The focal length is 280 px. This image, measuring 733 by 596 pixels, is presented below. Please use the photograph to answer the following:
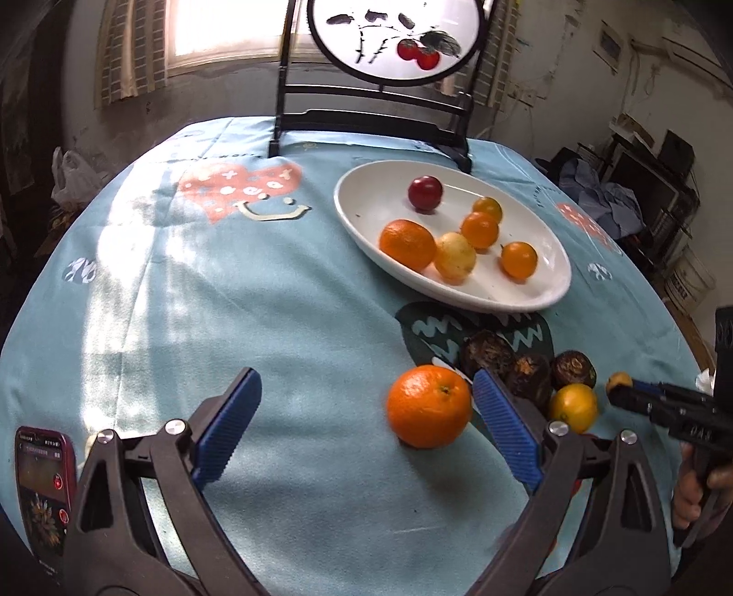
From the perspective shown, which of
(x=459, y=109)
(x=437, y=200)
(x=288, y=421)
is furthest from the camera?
(x=459, y=109)

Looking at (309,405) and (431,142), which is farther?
(431,142)

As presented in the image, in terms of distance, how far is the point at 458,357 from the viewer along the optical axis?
7.27 inches

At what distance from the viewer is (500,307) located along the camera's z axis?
0.577ft

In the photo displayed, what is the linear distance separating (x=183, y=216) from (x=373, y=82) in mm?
381

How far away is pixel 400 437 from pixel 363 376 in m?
0.05

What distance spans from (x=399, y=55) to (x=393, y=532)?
580mm

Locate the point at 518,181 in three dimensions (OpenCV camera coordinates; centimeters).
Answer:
(30.3, -21.8, 47.2)

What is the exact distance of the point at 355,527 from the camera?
10.2 cm

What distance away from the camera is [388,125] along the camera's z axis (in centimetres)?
45.0

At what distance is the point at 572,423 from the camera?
0.421 ft

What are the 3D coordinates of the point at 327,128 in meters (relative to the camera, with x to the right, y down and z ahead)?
(-0.070, -0.287, 0.436)

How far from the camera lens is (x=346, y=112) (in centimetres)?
42.6

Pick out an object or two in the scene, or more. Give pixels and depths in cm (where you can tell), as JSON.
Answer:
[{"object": "phone", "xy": [42, 485]}, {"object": "round painted screen", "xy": [389, 42]}, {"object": "blue patterned cloth", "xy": [229, 299], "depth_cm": 18.4}, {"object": "orange", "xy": [428, 405], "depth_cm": 12.3}, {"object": "white oval plate", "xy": [545, 294]}]

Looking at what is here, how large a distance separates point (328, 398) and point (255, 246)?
14.4cm

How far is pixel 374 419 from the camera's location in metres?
0.15

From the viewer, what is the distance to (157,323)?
6.14 inches

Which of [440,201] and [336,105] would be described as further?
[336,105]
